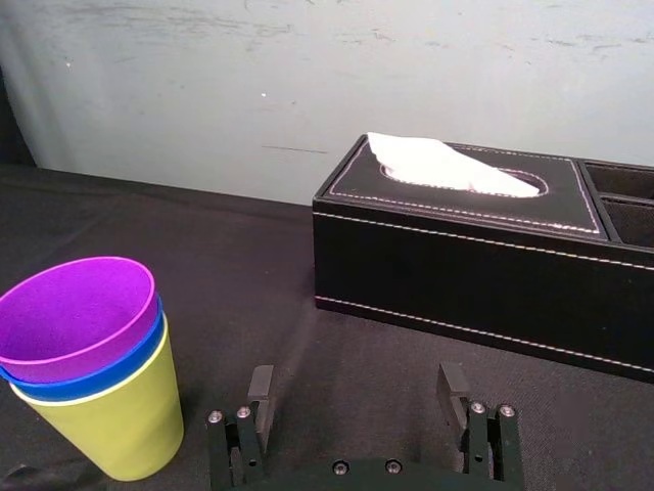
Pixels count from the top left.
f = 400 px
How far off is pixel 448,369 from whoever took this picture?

0.170 metres

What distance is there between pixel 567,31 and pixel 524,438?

0.493 metres

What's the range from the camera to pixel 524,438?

0.225 metres

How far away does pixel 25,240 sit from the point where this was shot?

0.392 metres

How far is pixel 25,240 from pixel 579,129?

0.677 metres

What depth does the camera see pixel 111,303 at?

0.200 metres

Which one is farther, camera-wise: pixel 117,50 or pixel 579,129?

pixel 117,50

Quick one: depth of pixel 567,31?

0.488 metres

